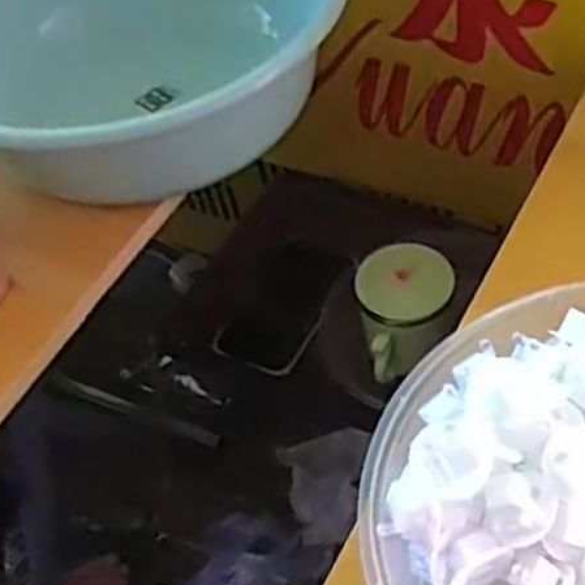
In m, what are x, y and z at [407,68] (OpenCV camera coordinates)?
(0.101, -0.189, 0.820)

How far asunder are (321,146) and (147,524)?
0.452m

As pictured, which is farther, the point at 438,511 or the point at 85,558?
the point at 85,558

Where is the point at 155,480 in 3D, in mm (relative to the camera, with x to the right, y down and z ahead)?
(-150, 209, 1024)

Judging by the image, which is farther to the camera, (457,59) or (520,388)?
(457,59)

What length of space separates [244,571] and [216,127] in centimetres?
49.1

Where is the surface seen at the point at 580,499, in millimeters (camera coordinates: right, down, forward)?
(119, 85, 359)

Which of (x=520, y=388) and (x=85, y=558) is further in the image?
(x=85, y=558)

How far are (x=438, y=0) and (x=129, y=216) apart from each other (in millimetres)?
306

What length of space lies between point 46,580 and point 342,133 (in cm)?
52.8

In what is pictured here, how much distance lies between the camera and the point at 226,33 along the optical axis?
803 millimetres

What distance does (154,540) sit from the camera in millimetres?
1024

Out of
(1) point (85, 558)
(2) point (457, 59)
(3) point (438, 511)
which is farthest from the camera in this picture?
(1) point (85, 558)

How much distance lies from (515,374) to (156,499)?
70.9cm

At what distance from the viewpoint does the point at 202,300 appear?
94.7 centimetres

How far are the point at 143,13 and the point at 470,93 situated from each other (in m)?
0.266

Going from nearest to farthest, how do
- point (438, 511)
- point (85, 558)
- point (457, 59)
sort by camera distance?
point (438, 511)
point (457, 59)
point (85, 558)

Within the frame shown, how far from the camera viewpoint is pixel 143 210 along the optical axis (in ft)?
2.117

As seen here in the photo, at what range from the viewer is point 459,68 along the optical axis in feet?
2.562

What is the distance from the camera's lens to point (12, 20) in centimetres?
71.7

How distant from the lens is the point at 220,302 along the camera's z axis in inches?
36.57

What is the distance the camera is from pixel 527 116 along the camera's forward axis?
2.586 feet

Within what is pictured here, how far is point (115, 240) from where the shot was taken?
643 mm
